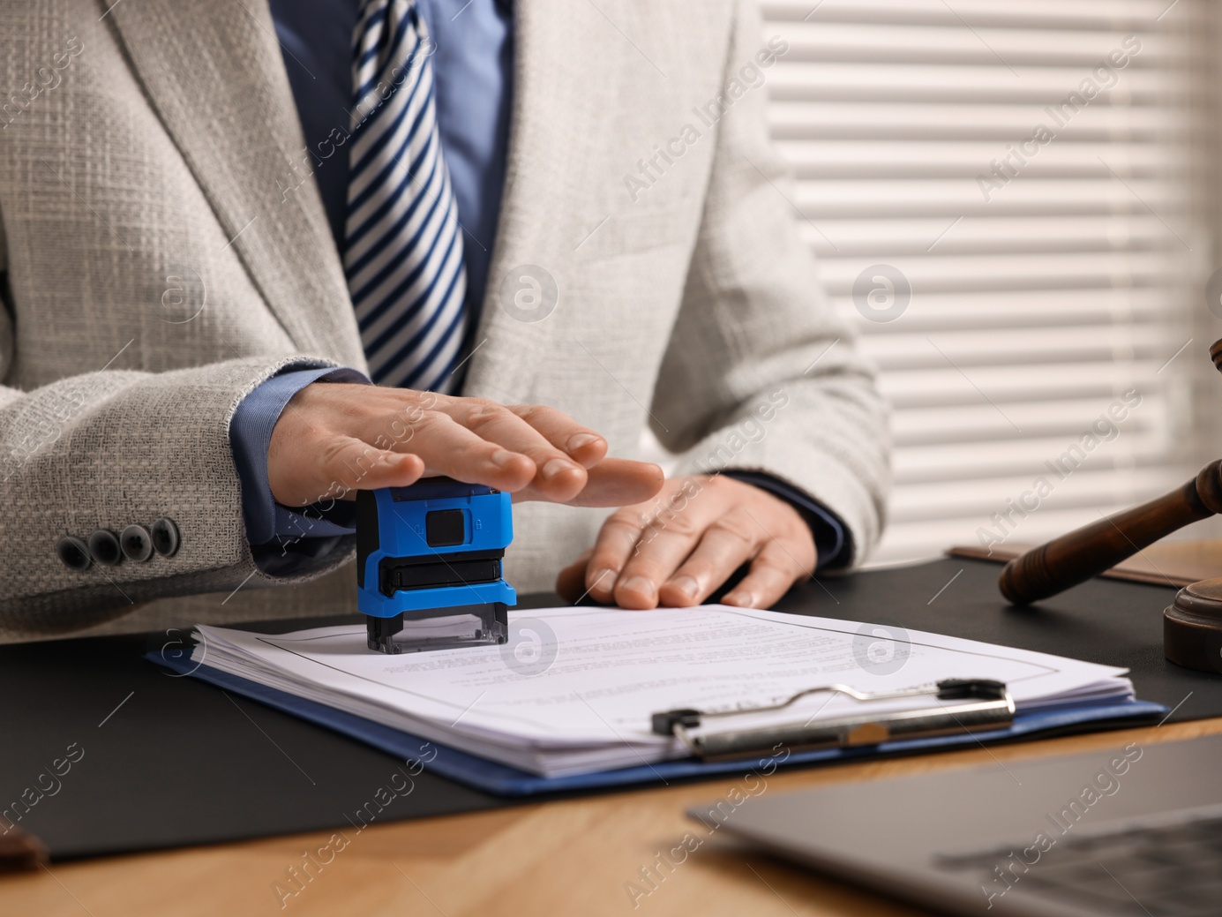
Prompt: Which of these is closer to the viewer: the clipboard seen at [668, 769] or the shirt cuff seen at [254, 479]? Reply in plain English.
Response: Closer: the clipboard

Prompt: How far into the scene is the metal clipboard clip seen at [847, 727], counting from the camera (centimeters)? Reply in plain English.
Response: I'd say 60.5 cm.

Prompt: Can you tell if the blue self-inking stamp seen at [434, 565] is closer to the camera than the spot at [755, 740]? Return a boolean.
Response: False

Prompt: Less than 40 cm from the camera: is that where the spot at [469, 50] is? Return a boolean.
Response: False

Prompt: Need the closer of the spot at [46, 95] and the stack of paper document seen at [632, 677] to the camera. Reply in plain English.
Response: The stack of paper document seen at [632, 677], I think.

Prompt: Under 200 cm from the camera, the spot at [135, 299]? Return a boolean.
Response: True

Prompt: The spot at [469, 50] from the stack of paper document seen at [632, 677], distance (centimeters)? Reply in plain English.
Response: 51.5 cm

